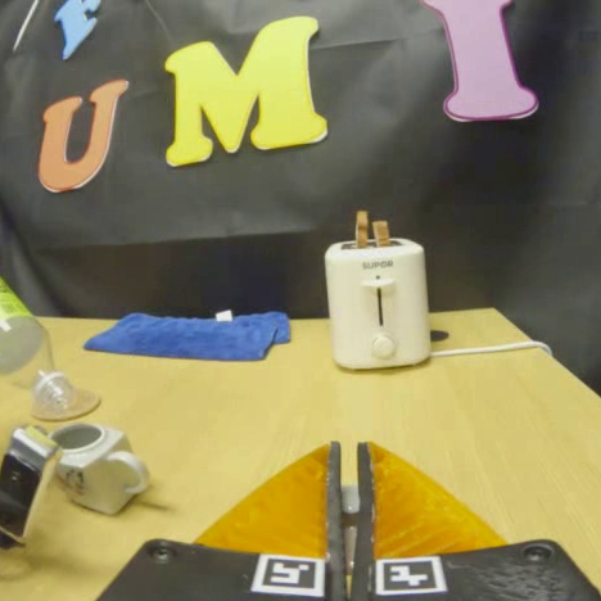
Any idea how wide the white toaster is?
Somewhere near 12.2 centimeters.

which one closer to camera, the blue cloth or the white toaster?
The white toaster, by the look of it.

